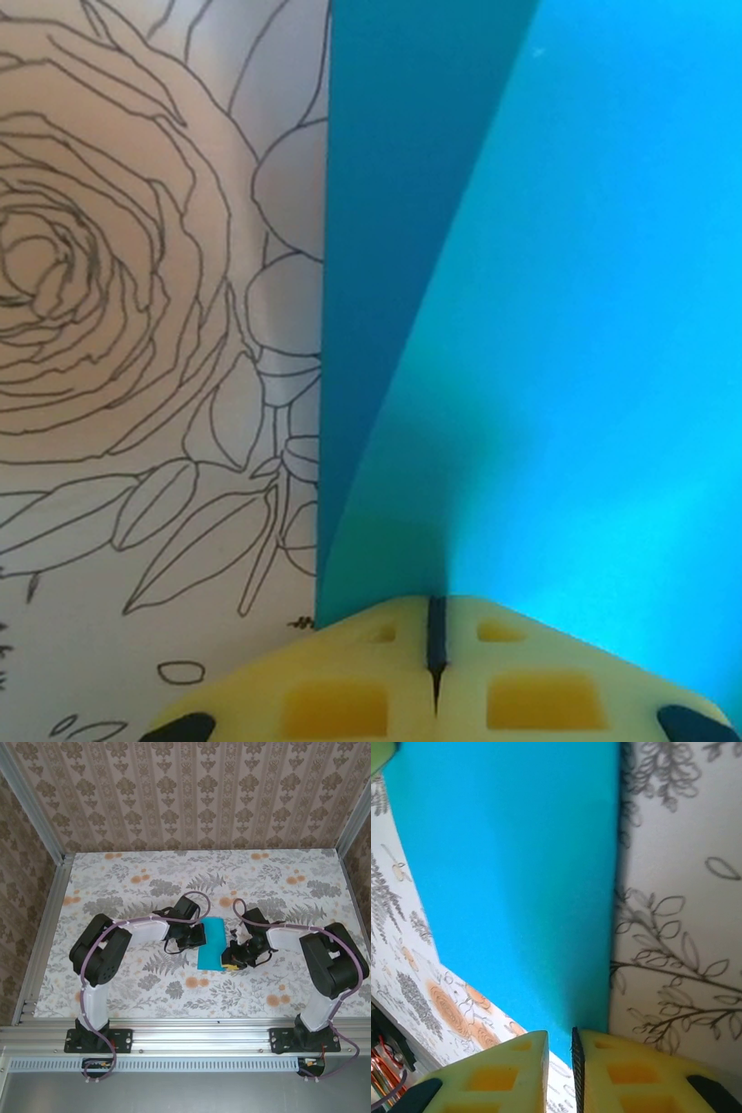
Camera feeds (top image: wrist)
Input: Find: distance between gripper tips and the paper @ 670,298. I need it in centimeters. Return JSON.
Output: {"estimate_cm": 5.6}
